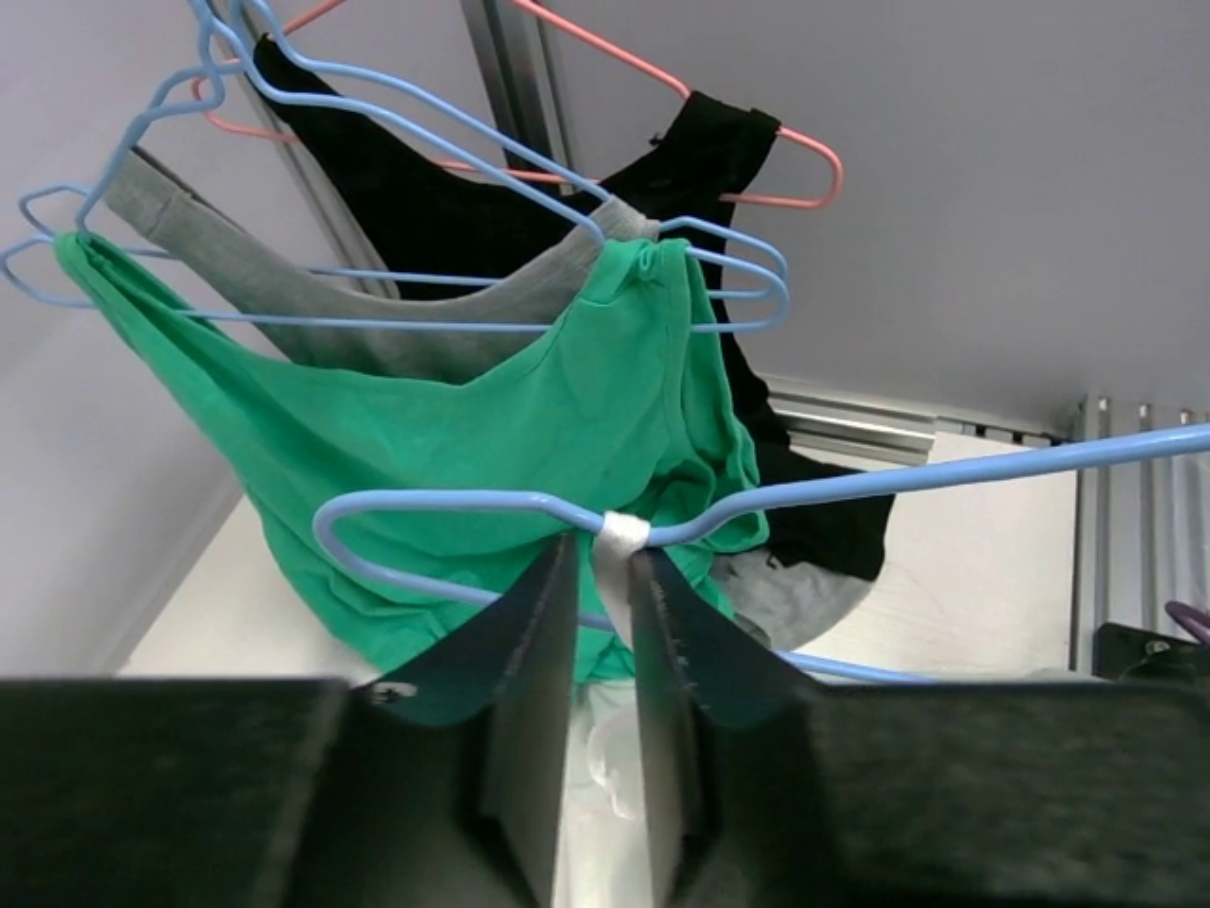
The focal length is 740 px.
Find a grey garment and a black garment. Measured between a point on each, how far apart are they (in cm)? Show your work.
Grey garment: pixel (800, 600), depth ≈ 56.1 cm
Black garment: pixel (422, 216), depth ≈ 47.1 cm
Gap across the image ≈ 37.1 cm
Depth gap = 56.1 - 47.1 = 9.0 cm
Straight-line distance = √(gap across the image² + depth gap²) = √(37.1² + 9.0²) = 38.2 cm
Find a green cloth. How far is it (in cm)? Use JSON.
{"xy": [607, 417], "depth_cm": 36.4}
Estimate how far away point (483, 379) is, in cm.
36.3
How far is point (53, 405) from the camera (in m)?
0.56
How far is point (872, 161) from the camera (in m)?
0.49
